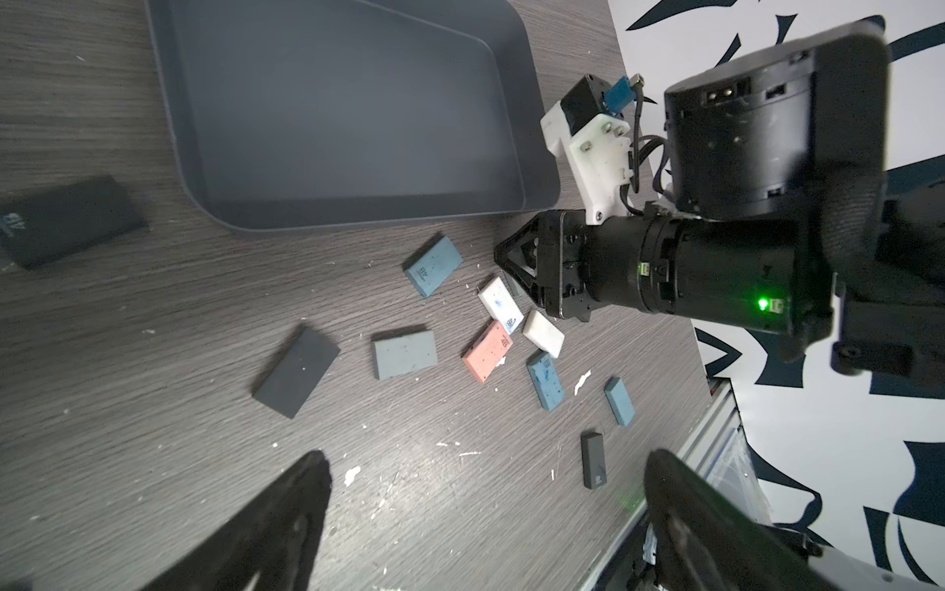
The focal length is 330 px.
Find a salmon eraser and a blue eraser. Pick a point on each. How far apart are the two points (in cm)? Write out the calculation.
Salmon eraser: pixel (493, 343), depth ~ 28.2 cm
Blue eraser: pixel (441, 259), depth ~ 26.3 cm
Gap across the image ~ 7.8 cm
Depth gap = 28.2 - 26.3 = 1.9 cm
Total distance = sqrt(gap across the image**2 + depth gap**2) = sqrt(7.8**2 + 1.9**2) = 8.0 cm
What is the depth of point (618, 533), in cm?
35.7
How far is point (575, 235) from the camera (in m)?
0.213
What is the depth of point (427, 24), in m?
0.296
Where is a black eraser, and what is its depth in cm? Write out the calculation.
Pixel: (290, 382)
Edge pixels: (280, 360), (315, 386)
Size in pixels = sqrt((315 - 280)**2 + (386 - 360)**2) = 44 px
Physical size ~ 2.5 cm
Depth = focal length * physical size / size in pixels = 330 * 2.5 / 44 = 18.8 cm
